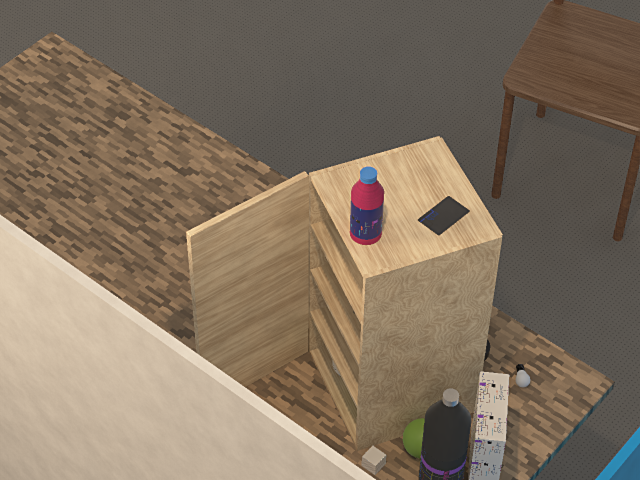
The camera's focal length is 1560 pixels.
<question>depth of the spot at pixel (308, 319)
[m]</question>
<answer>3.25 m.</answer>
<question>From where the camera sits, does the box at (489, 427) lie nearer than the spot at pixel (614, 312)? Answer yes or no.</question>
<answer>Yes.</answer>
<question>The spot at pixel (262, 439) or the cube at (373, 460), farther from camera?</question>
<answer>The cube at (373, 460).</answer>
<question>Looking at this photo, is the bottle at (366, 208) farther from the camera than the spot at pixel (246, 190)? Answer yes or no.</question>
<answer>No.</answer>
